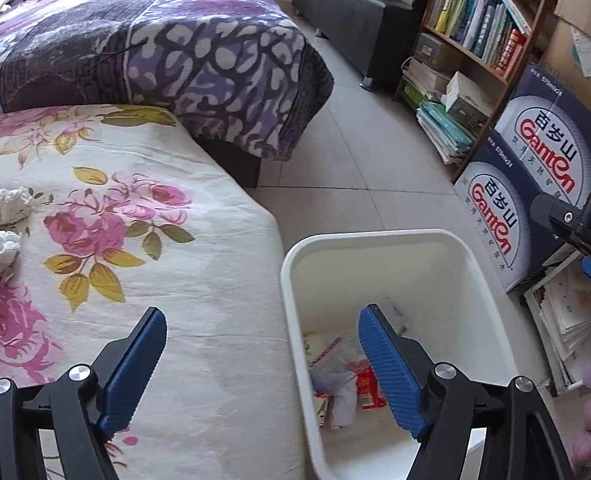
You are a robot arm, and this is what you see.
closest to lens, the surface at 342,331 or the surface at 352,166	The surface at 342,331
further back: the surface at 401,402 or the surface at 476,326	The surface at 476,326
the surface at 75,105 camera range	0.36 metres
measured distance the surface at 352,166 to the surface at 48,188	0.70 metres
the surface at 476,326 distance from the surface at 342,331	0.20 metres
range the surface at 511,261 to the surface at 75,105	0.99 metres
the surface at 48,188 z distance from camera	0.23 metres
